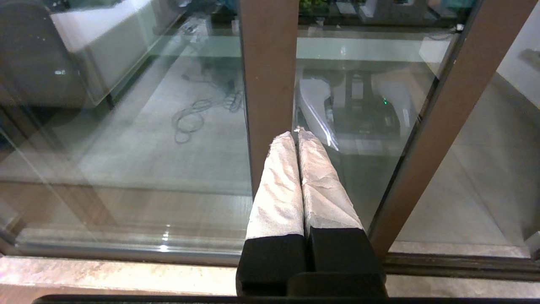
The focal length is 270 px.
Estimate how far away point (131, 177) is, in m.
0.680
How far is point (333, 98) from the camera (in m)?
0.509
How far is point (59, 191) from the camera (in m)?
0.725
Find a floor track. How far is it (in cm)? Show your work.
Position in the image: (443, 264)
Edges: (461, 277), (462, 256)
Size in pixels = √((462 - 461)² + (277 - 256)²) = 21 px
Real size ≈ 8.6 cm
Distance = focal length × real size / size in pixels = 270 × 8.6 / 21 = 110.6 cm
